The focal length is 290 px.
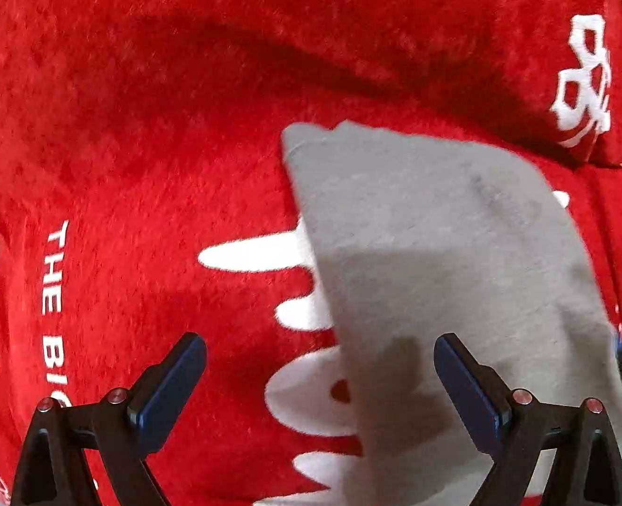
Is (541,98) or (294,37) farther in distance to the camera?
(541,98)

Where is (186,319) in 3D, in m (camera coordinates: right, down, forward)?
(-0.085, 0.045, 0.181)

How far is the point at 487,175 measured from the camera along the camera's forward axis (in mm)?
210

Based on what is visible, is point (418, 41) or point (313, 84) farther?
point (313, 84)

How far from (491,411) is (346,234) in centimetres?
14.3

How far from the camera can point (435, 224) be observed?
0.621 ft

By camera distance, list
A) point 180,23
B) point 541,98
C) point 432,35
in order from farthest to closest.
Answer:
point 541,98
point 432,35
point 180,23

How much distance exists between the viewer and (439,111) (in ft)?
0.709

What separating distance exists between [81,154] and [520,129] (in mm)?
414

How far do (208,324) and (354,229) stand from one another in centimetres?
11.6

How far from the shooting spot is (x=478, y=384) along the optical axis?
0.232 feet

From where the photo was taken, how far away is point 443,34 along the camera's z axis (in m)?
0.139

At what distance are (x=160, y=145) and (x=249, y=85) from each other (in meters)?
0.087

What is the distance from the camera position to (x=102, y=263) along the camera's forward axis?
0.630 ft

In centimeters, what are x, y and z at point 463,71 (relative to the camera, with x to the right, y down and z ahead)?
(11.6, -14.0, 16.7)

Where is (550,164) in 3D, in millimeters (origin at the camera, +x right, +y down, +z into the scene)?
(289, -107, 249)

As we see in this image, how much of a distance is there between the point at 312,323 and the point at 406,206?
10.4cm

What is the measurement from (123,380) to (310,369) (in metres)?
0.137

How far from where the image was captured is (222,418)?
15.9 centimetres

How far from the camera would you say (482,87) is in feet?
0.587

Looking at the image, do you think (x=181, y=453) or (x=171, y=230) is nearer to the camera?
(x=181, y=453)

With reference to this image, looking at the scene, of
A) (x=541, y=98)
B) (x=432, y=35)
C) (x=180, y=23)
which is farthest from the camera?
(x=541, y=98)

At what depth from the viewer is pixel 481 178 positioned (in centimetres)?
20.8
